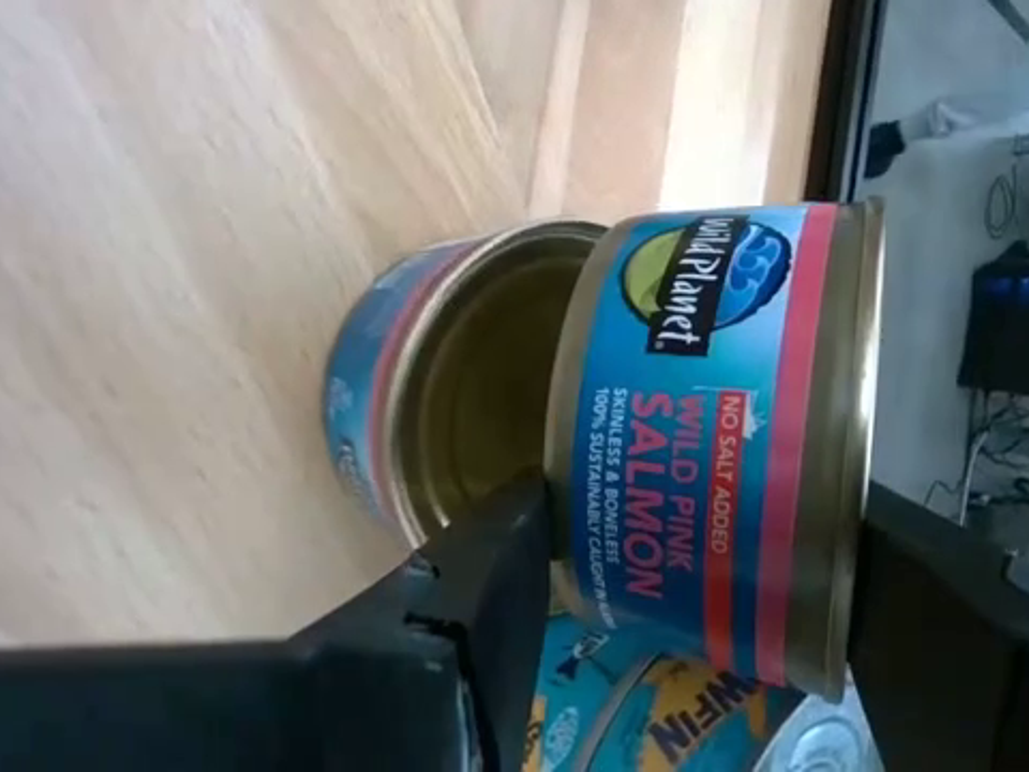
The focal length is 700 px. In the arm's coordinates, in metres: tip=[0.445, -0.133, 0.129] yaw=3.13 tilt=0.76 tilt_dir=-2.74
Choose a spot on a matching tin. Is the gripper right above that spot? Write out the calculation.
Matching tin: at (431, 408)
Going straight down, the gripper lands at: (416, 433)
Gap right in the image ≈ -0.018 m, after correcting for the viewing angle (in raw pixels, the point is right of the landing spot)
Gap up in the image ≈ 0.012 m
Image right, in the arm's axes = (cos(yaw), sin(yaw)) = (cos(3.13), sin(3.13)) = (-1.000, 0.012)
Image up, in the arm's axes = (-sin(yaw), cos(yaw)) = (-0.012, -1.000)
Move = gap right * image right + gap up * image up = -0.018 * (-1.000, 0.012) + 0.012 * (-0.012, -1.000) = (0.018, -0.012) m
Target = tip + move = (0.445, -0.133) + (0.018, -0.012) = (0.463, -0.145) m
Length of the move = sqrt(0.018^2 + (-0.012)^2) = 0.022 m
Lined up (within 0.02 m)? 0.022 >= 0.02, so no
